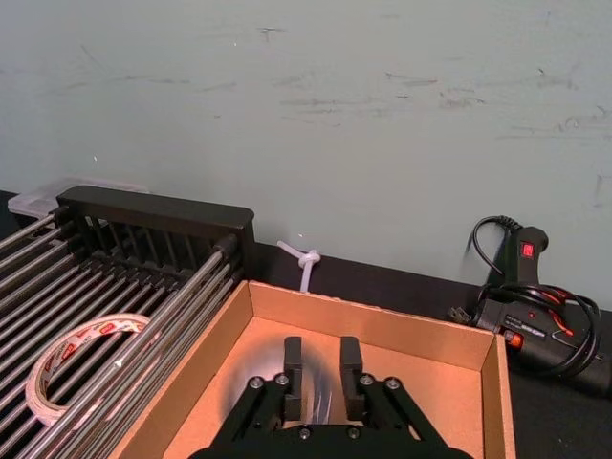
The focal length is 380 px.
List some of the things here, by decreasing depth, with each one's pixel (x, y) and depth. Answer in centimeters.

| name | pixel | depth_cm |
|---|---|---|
| clear plastic container | [36, 204] | 44.7 |
| white cable tie | [306, 260] | 37.0 |
| white tape roll | [54, 357] | 28.1 |
| cardboard box | [456, 374] | 27.4 |

